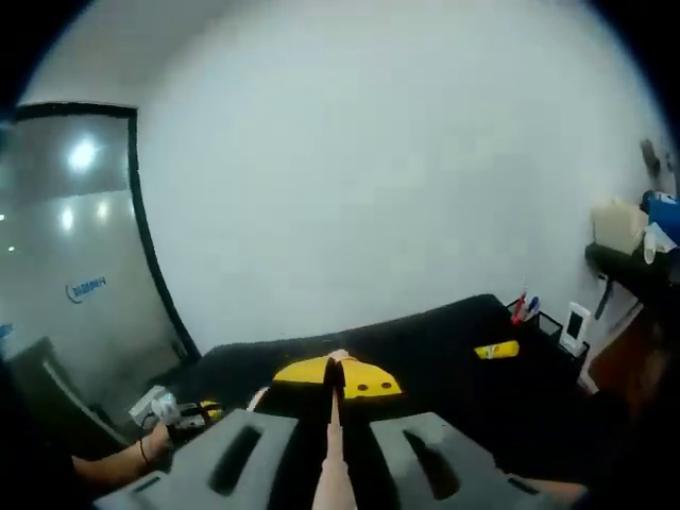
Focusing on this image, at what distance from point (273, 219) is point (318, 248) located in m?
0.15

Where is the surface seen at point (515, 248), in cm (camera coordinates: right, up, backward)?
(55.5, 2.1, -54.8)

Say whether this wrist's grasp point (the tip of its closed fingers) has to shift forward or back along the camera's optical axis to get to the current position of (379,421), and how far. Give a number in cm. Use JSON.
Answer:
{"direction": "back", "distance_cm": 6.9}

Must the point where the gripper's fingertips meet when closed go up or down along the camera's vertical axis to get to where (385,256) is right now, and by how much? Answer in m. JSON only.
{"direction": "up", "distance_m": 0.051}

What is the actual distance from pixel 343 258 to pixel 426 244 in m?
0.23

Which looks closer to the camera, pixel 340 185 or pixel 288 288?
pixel 340 185

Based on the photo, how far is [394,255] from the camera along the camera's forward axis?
587 mm

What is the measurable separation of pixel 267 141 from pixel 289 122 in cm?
7.9

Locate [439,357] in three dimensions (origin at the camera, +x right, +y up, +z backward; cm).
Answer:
(21.0, -21.7, -40.5)

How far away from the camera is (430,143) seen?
1.609 feet

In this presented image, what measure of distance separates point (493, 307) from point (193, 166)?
97.5cm

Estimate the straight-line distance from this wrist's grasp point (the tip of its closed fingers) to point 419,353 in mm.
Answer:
390

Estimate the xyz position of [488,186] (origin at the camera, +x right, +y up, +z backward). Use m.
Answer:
(0.413, 0.191, -0.505)

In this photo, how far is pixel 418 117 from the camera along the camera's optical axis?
47.2cm

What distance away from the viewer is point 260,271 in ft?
2.10

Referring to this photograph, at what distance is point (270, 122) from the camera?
20.06 inches

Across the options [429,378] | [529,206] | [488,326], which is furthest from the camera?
[529,206]

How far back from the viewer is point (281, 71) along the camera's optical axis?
45.7 centimetres

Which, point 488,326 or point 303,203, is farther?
point 303,203

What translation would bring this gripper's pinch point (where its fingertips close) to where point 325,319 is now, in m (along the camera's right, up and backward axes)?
(-0.056, -0.143, -0.541)

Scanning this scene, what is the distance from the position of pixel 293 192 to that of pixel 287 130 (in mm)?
174

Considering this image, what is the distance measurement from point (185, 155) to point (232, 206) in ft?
0.89

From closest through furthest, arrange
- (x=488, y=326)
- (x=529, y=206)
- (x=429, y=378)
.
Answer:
(x=429, y=378), (x=488, y=326), (x=529, y=206)

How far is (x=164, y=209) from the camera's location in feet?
2.03

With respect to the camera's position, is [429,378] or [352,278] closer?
[429,378]

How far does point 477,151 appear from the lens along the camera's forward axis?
479mm

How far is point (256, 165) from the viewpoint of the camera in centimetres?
54.9
